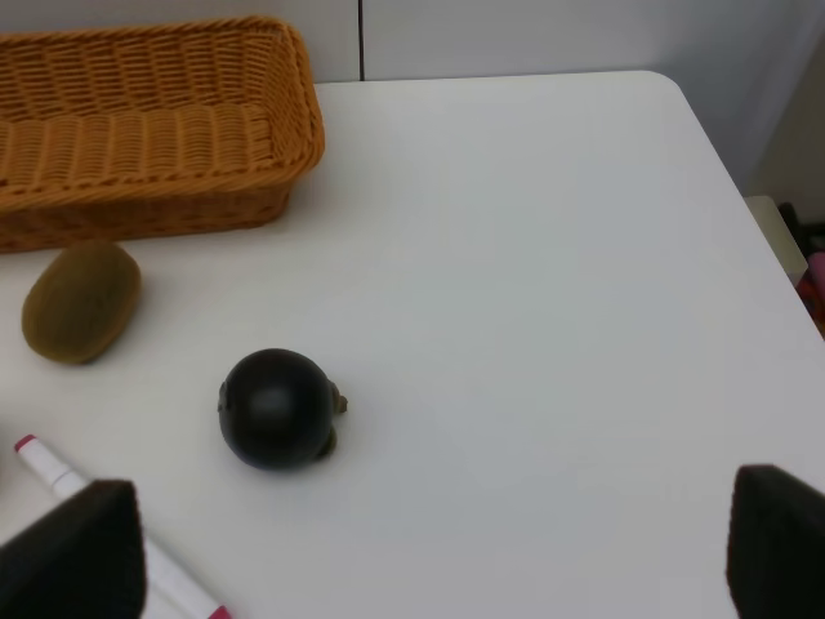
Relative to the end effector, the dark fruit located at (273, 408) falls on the left.
